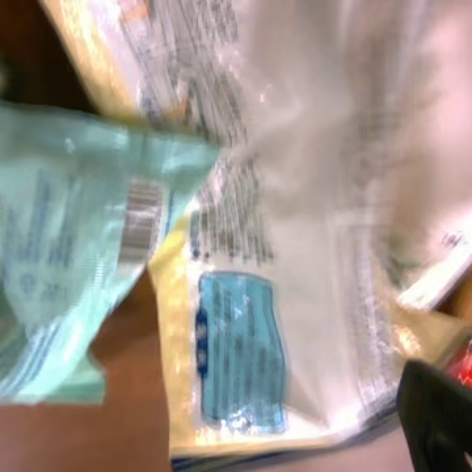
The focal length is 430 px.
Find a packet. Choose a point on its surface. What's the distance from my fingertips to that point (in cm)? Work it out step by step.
Where the fingertips would meet: pixel (187, 387), depth ≈ 9.5 cm
Packet: pixel (72, 185), depth ≈ 11.7 cm
Ahead = object depth - fingertip depth = 11.7 - 9.5 = 2.2 cm
Right of the fingertips ≈ -3.2 cm
Down from the fingertips ≈ -4.8 cm
Total distance = √(ahead² + right² + down²) = √(2.2² + (-3.2)² + (-4.8)²) = 6.2 cm
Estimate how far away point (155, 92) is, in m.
0.13
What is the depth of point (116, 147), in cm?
12.5
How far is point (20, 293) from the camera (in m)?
0.12
